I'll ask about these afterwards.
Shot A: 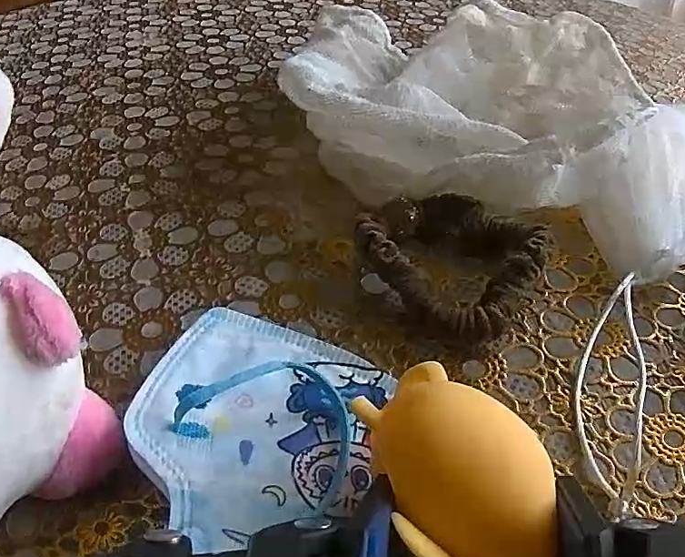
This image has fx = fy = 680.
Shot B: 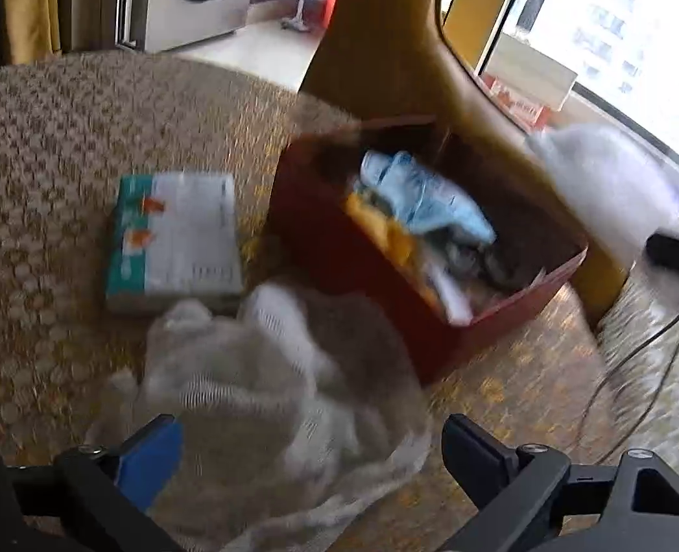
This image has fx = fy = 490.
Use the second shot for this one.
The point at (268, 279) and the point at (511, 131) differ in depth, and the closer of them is the point at (268, 279).
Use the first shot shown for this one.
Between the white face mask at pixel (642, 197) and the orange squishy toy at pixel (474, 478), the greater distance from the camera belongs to the white face mask.
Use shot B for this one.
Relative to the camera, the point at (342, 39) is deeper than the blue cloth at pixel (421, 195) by 38.6 cm.
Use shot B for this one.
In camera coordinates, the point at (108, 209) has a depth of 31.9 cm.
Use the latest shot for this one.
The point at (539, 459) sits 9.0 cm from the camera.
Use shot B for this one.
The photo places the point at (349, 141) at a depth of 36.2 cm.
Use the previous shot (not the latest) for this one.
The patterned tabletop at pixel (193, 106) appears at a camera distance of 32.0 cm.
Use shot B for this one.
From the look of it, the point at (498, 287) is 34.8 cm from the camera.
